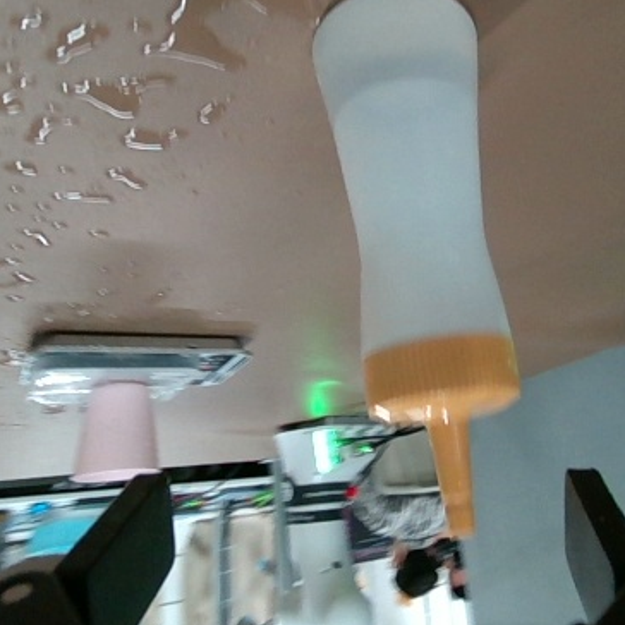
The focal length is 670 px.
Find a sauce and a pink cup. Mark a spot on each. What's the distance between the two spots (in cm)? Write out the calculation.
Sauce: at (411, 217), depth ≈ 20.3 cm
Pink cup: at (119, 430), depth ≈ 61.1 cm
Gap across the image ≈ 32.9 cm
Depth gap = 61.1 - 20.3 = 40.8 cm
Distance = √(gap across the image² + depth gap²) = √(32.9² + 40.8²) = 52.4 cm
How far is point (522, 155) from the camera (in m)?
0.403
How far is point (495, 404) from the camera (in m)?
0.191
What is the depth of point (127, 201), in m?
0.393
